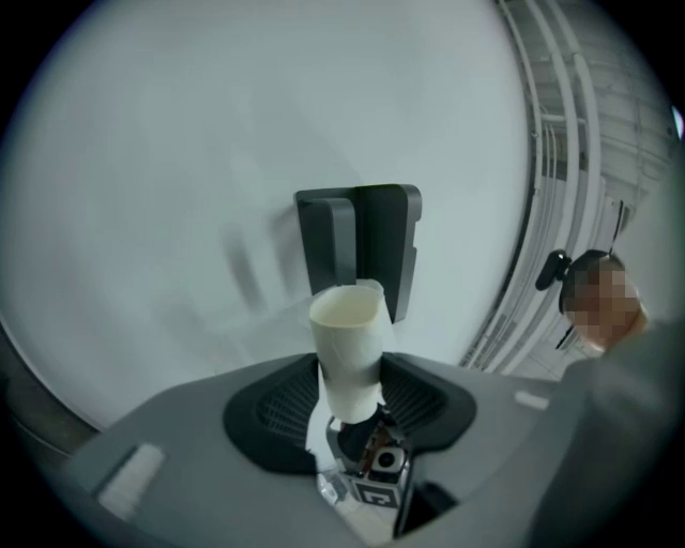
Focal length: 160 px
**Depth reading at the spot at <337, 155>? (in cm)**
around 15.2cm

**Which of the spot at <291, 214> and the spot at <329, 240> is at the front, depth-wise?**
the spot at <329, 240>

**is the spot at <426, 148> further away than 8cm from cam**
yep

**For the log: distance between the spot at <426, 148> and the spot at <291, 214>? (in cm)**
around 21.8cm

**What's the z-distance of the spot at <297, 393> from the camera? (in cm)**
around 6.7cm

**Along the optical axis, what's the offset from the spot at <255, 227> to the spot at <373, 238>? (in cm)**
around 3.1cm

